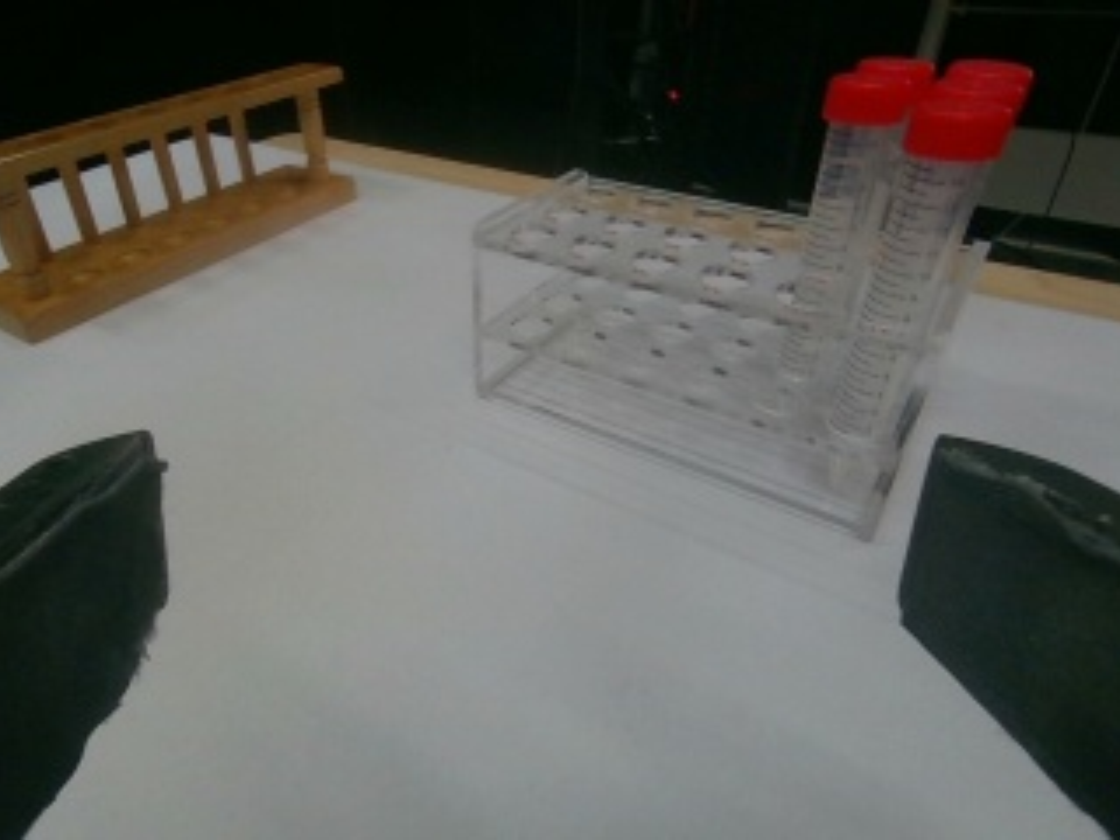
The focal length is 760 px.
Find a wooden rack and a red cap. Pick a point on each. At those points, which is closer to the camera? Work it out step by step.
Wooden rack: at (54, 288), depth ≈ 39.0 cm
Red cap: at (957, 127), depth ≈ 19.2 cm
Compare the depths: 19.2 < 39.0
Closer to the camera: red cap
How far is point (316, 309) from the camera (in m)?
0.390
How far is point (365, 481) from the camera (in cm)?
27.6
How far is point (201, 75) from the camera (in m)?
1.399
